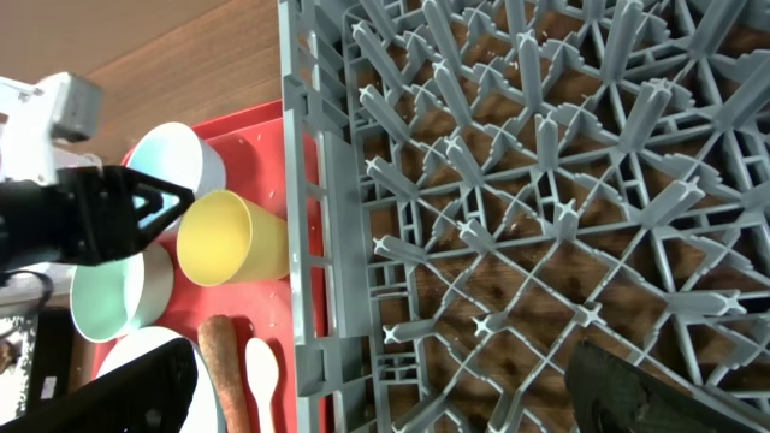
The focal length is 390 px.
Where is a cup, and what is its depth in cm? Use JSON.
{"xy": [234, 236], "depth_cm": 34.2}
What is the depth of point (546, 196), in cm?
28.1
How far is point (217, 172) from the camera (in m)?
0.399
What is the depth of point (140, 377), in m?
0.073
